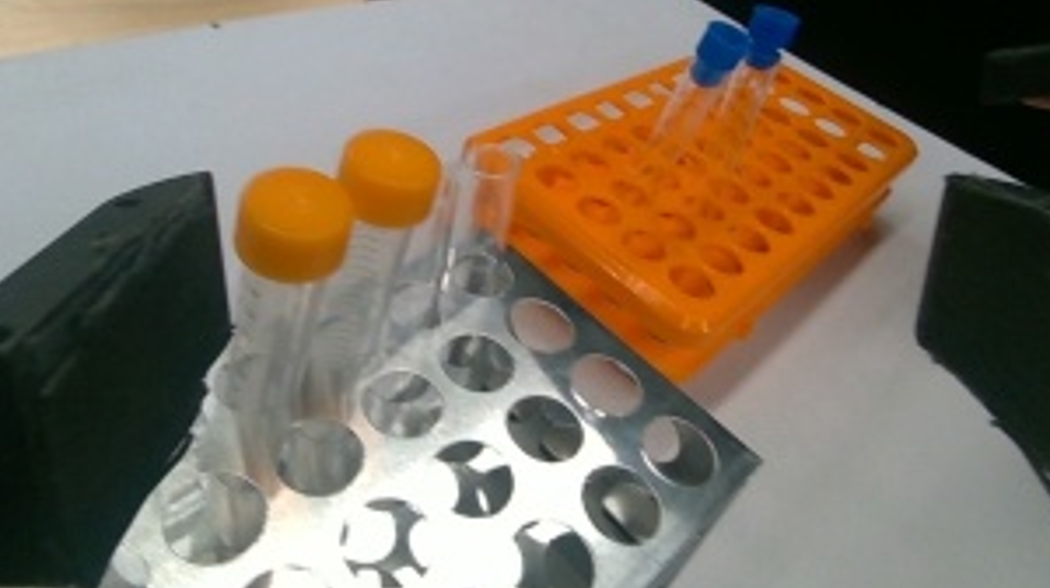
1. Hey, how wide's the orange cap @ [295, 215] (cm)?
2.0 cm
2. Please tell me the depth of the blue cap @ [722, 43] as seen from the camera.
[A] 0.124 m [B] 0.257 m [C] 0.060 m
B
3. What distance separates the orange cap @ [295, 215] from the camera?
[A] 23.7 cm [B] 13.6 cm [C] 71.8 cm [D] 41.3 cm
B
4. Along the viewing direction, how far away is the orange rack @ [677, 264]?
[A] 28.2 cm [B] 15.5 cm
A
